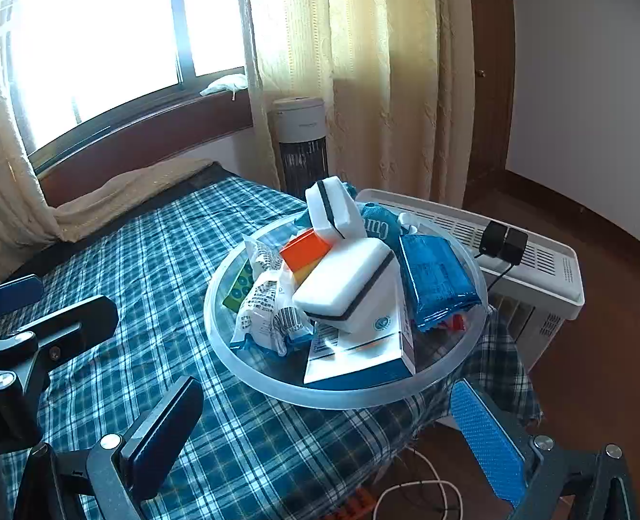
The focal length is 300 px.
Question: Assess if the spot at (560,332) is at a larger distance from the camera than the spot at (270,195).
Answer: Yes

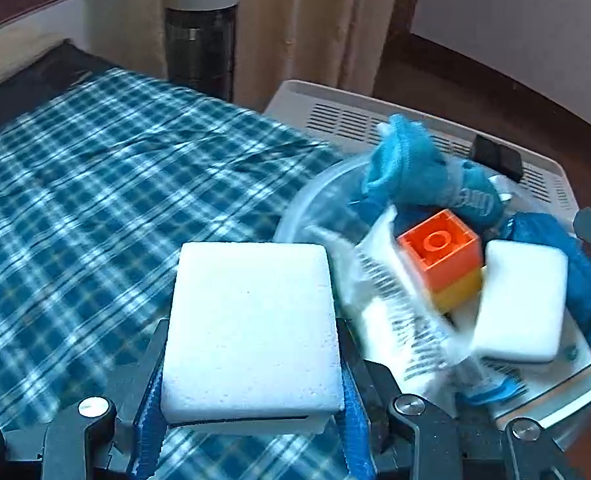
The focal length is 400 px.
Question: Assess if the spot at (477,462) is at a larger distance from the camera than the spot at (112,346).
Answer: No

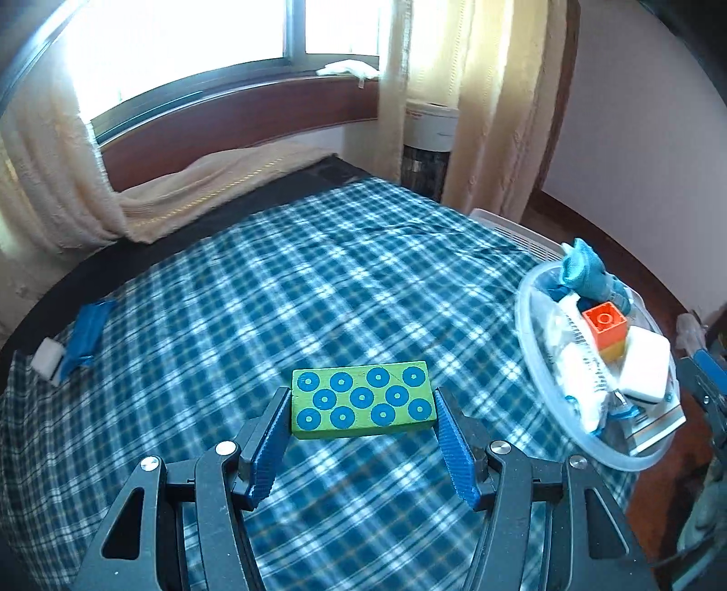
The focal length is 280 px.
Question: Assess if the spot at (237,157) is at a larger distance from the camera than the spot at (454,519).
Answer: Yes

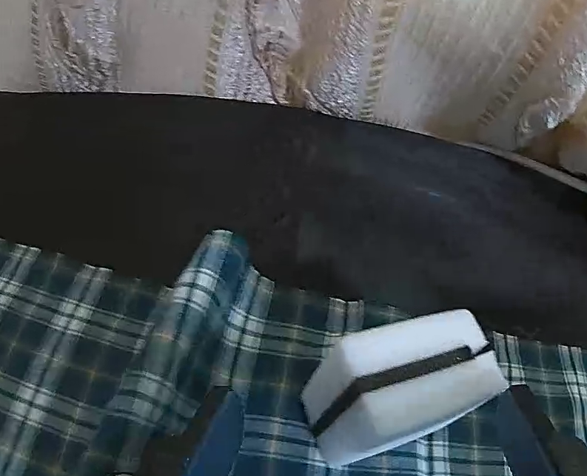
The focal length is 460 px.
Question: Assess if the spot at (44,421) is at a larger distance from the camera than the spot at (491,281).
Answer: No

